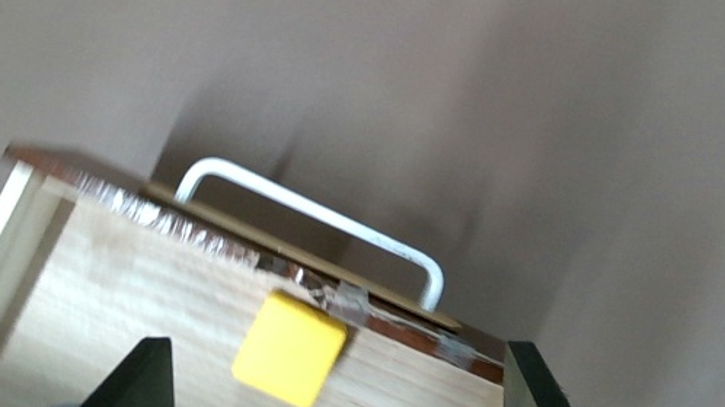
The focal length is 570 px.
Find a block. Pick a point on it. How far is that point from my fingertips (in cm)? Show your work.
Where the fingertips would meet: pixel (340, 354), depth: about 16.4 cm
Block: pixel (288, 349), depth: about 31.7 cm
Ahead = object depth - fingertip depth = 31.7 - 16.4 = 15.3 cm
Right of the fingertips: about -3.9 cm
Down from the fingertips: about 5.5 cm
Straight-line distance = sqrt(ahead^2 + right^2 + down^2) = sqrt(15.3^2 + (-3.9)^2 + 5.5^2) = 16.7 cm
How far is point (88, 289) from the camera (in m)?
0.356
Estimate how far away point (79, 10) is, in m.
0.467
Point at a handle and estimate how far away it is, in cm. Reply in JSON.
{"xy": [319, 210], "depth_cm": 34.7}
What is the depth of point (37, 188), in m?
0.313
